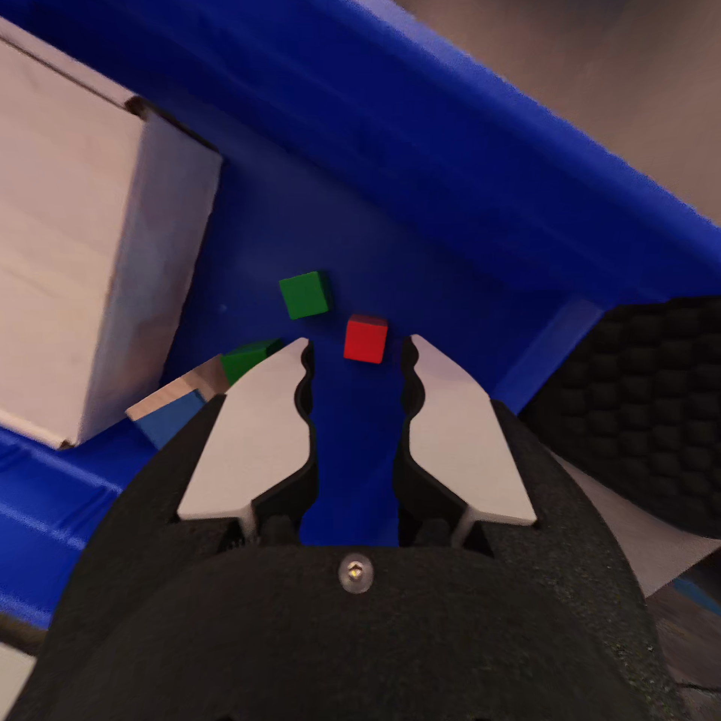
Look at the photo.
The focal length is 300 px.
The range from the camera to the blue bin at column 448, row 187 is 89 millimetres.
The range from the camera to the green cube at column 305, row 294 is 147 millimetres.
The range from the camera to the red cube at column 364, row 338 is 152 millimetres.
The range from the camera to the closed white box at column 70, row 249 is 116 millimetres.
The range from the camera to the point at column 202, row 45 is 92 millimetres.
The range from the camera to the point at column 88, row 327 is 126 millimetres.
